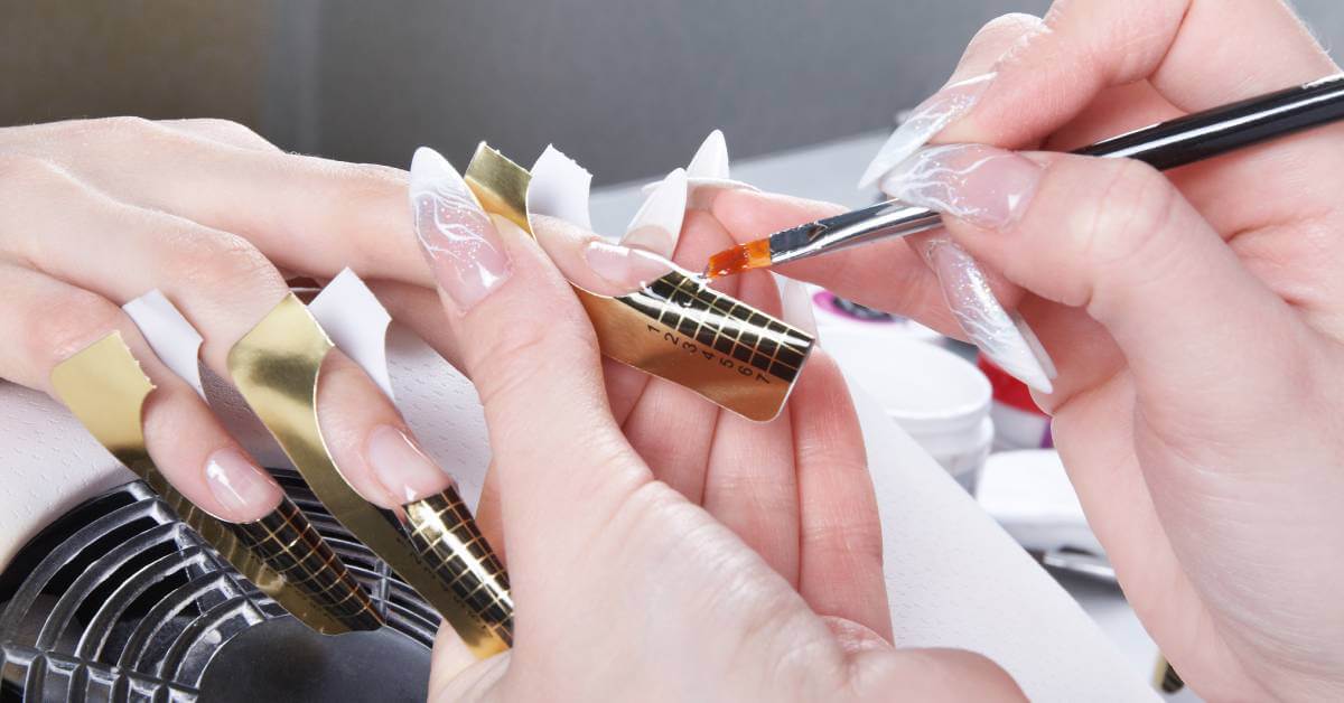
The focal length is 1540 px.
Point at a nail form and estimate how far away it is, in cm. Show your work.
Location: (242, 544)
Edge pixels: (62, 362), (374, 628)
Apparent size = √((374 - 62)² + (628 - 362)²) = 410 px
Actual size ≈ 5.9 cm
Distance = focal length × actual size / apparent size = 1540 × 5.9 / 410 = 22.2 cm
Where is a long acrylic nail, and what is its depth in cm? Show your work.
Location: (455, 232)
Edge pixels: (419, 148), (483, 299)
Apparent size = √((483 - 419)² + (299 - 148)²) = 164 px
Actual size ≈ 2.2 cm
Distance = focal length × actual size / apparent size = 1540 × 2.2 / 164 = 20.7 cm
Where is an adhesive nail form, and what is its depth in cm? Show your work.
Location: (661, 308)
Edge pixels: (473, 158), (782, 402)
Apparent size = √((782 - 473)² + (402 - 158)²) = 394 px
Actual size ≈ 5.7 cm
Distance = focal length × actual size / apparent size = 1540 × 5.7 / 394 = 22.3 cm
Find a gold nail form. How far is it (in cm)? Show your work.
Location: (390, 534)
Edge pixels: (244, 335), (505, 647)
Apparent size = √((505 - 244)² + (647 - 335)²) = 407 px
Actual size ≈ 5.6 cm
Distance = focal length × actual size / apparent size = 1540 × 5.6 / 407 = 21.2 cm
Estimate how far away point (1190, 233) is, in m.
0.190
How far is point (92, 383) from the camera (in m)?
0.224
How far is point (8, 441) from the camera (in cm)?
22.8
